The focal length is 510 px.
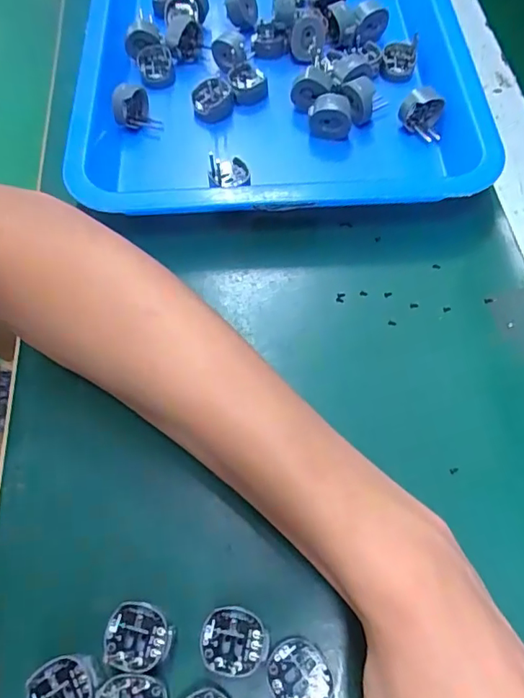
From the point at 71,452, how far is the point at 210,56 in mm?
309

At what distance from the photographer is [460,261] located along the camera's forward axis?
12.14 inches

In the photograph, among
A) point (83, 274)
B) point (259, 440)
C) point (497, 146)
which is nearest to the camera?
point (259, 440)

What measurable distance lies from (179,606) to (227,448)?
0.265ft

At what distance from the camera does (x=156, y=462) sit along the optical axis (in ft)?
0.819

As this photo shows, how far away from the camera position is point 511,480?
24.4cm

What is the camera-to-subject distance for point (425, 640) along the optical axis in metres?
0.166

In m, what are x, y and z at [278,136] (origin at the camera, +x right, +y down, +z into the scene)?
(0.012, -0.151, 0.366)

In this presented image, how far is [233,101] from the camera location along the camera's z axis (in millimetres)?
368

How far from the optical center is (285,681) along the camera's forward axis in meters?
0.202

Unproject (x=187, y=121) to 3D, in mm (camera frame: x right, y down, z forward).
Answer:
(-53, -161, 365)

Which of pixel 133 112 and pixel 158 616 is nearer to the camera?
pixel 158 616

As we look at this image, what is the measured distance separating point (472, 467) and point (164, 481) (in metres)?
0.151

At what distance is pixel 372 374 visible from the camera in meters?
0.277

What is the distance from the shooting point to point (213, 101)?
14.15 inches

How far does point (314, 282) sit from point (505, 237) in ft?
0.398

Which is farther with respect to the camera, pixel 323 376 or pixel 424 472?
pixel 323 376

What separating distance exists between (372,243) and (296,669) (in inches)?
9.12

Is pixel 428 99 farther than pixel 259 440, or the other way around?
pixel 428 99

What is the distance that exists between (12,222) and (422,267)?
221mm

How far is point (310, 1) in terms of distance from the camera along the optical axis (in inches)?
15.58

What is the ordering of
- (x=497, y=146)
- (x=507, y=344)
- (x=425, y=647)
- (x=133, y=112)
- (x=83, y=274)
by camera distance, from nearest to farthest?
(x=425, y=647)
(x=83, y=274)
(x=507, y=344)
(x=497, y=146)
(x=133, y=112)

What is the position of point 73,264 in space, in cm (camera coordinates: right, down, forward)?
(-8.2, -3.6, 22.1)
